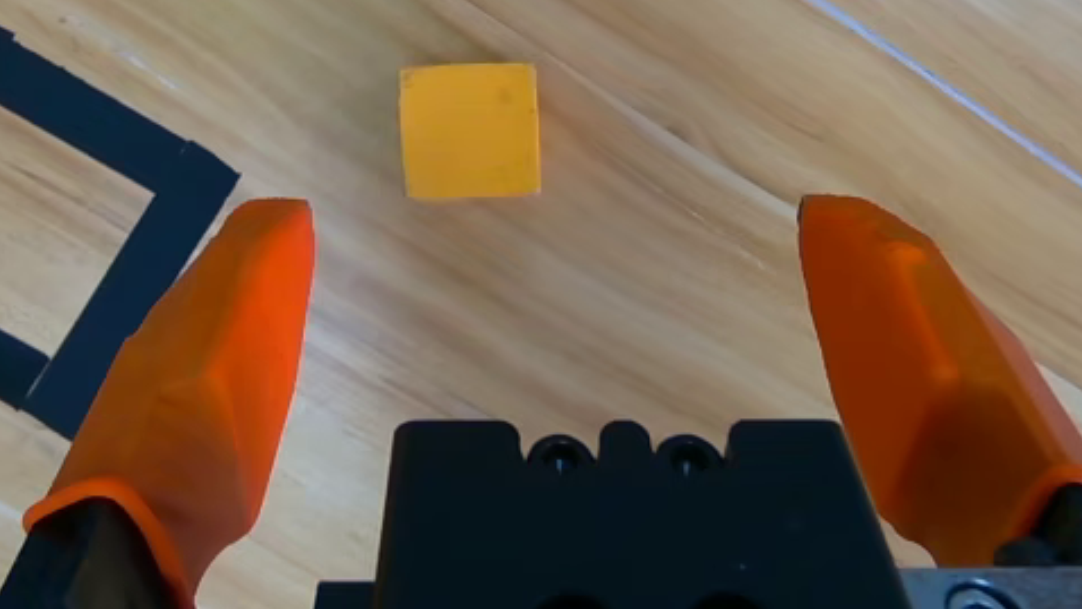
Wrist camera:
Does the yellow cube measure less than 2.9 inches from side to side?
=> Yes
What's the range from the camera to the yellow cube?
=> Approx. 10 inches
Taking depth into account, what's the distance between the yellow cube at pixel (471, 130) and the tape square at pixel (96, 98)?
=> Approx. 5 inches
